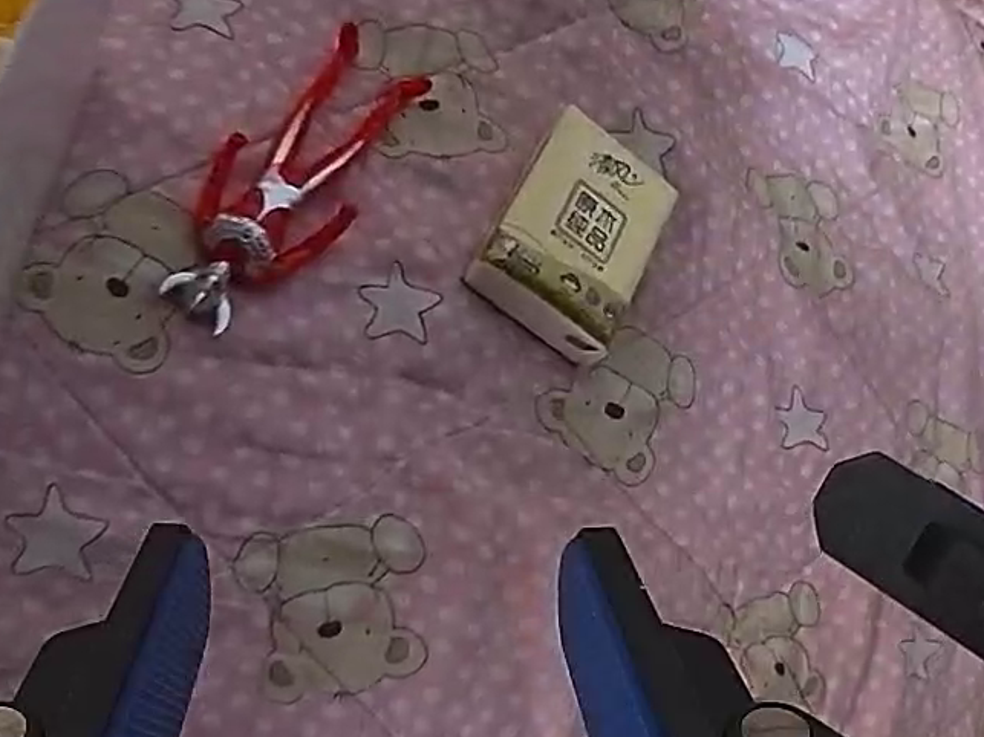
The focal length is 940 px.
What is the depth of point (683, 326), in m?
0.347
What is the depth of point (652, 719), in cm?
8.2
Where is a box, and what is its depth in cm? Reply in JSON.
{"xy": [563, 259], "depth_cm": 30.8}
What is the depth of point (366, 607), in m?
0.280
